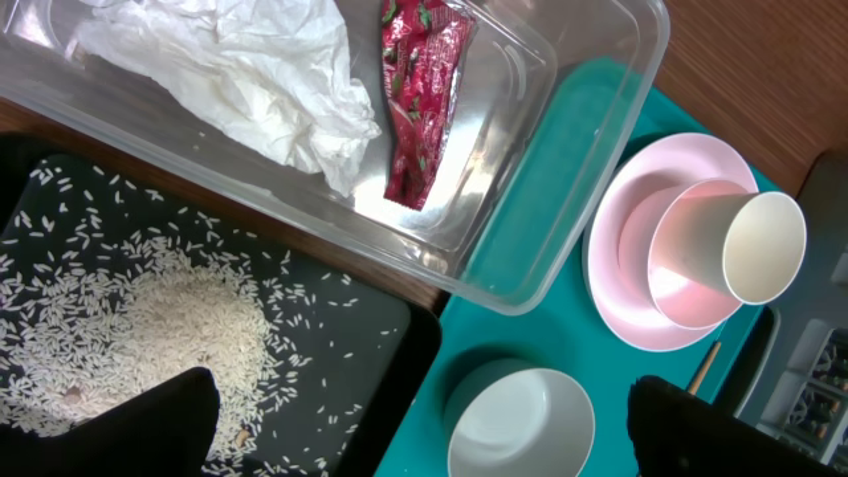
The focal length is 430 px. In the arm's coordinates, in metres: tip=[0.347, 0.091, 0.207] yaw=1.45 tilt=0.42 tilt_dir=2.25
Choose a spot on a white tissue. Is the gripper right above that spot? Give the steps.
White tissue: at (248, 57)
Spot straight below the gripper: (334, 244)
Offset right in the image: about -0.045 m
Offset up in the image: about 0.108 m
Image right, in the arm's axes = (cos(yaw), sin(yaw)) = (cos(1.45), sin(1.45)) = (0.121, 0.993)
Image up, in the arm's axes = (-sin(yaw), cos(yaw)) = (-0.993, 0.121)
Move = offset right * image right + offset up * image up = -0.045 * (0.121, 0.993) + 0.108 * (-0.993, 0.121) = (-0.113, -0.032) m
New position = tip + move = (0.347, 0.091) + (-0.113, -0.032) = (0.234, 0.059) m
Distance to move = sqrt((-0.113)^2 + (-0.032)^2) = 0.117 m
Lined up (within 0.02 m)? 0.117 >= 0.02, so no
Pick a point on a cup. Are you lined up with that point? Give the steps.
Cup: at (520, 415)
Spot straight below the gripper: (334, 244)
Offset right in the image: about 0.152 m
Offset up in the image: about -0.156 m
Image right, in the arm's axes = (cos(yaw), sin(yaw)) = (cos(1.45), sin(1.45)) = (0.121, 0.993)
Image up, in the arm's axes = (-sin(yaw), cos(yaw)) = (-0.993, 0.121)
Move = offset right * image right + offset up * image up = 0.152 * (0.121, 0.993) + (-0.156) * (-0.993, 0.121) = (0.173, 0.132) m
New position = tip + move = (0.347, 0.091) + (0.173, 0.132) = (0.520, 0.223) m
Distance to move = sqrt(0.173^2 + 0.132^2) = 0.218 m
Lined up (within 0.02 m)? 0.218 >= 0.02, so no
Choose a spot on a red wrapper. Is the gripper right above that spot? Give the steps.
Red wrapper: at (428, 28)
Spot straight below the gripper: (334, 244)
Offset right in the image: about 0.056 m
Offset up in the image: about 0.132 m
Image right, in the arm's axes = (cos(yaw), sin(yaw)) = (cos(1.45), sin(1.45)) = (0.121, 0.993)
Image up, in the arm's axes = (-sin(yaw), cos(yaw)) = (-0.993, 0.121)
Move = offset right * image right + offset up * image up = 0.056 * (0.121, 0.993) + 0.132 * (-0.993, 0.121) = (-0.124, 0.072) m
New position = tip + move = (0.347, 0.091) + (-0.124, 0.072) = (0.223, 0.163) m
Distance to move = sqrt((-0.124)^2 + 0.072^2) = 0.143 m
Lined up (within 0.02 m)? 0.143 >= 0.02, so no
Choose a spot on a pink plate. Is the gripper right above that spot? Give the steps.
Pink plate: at (687, 158)
Spot straight below the gripper: (334, 244)
Offset right in the image: about 0.293 m
Offset up in the image: about 0.061 m
Image right, in the arm's axes = (cos(yaw), sin(yaw)) = (cos(1.45), sin(1.45)) = (0.121, 0.993)
Image up, in the arm's axes = (-sin(yaw), cos(yaw)) = (-0.993, 0.121)
Move = offset right * image right + offset up * image up = 0.293 * (0.121, 0.993) + 0.061 * (-0.993, 0.121) = (-0.025, 0.298) m
New position = tip + move = (0.347, 0.091) + (-0.025, 0.298) = (0.322, 0.389) m
Distance to move = sqrt((-0.025)^2 + 0.298^2) = 0.299 m
Lined up (within 0.02 m)? 0.299 >= 0.02, so no
